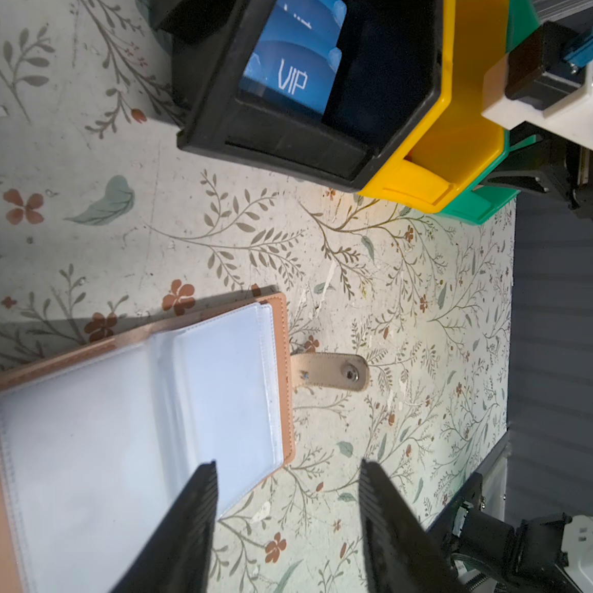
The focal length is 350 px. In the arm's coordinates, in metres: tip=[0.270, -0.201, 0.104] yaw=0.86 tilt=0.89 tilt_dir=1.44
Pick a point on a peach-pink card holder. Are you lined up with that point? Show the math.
Peach-pink card holder: pixel (113, 447)
Going straight down, the gripper lands at: (151, 404)
Error right in the image ~ -0.015 m
Error up in the image ~ -0.015 m
Image right, in the arm's axes = (cos(yaw), sin(yaw)) = (cos(0.86), sin(0.86)) = (0.652, 0.758)
Image up, in the arm's axes = (-sin(yaw), cos(yaw)) = (-0.758, 0.652)
Move = error right * image right + error up * image up = -0.015 * (0.652, 0.758) + (-0.015) * (-0.758, 0.652) = (0.002, -0.021) m
Target = tip + move = (0.270, -0.201) + (0.002, -0.021) = (0.272, -0.222) m
Distance to move = sqrt(0.002**2 + (-0.021)**2) = 0.021 m
Lined up (within 0.02 m)? 0.021 >= 0.02, so no
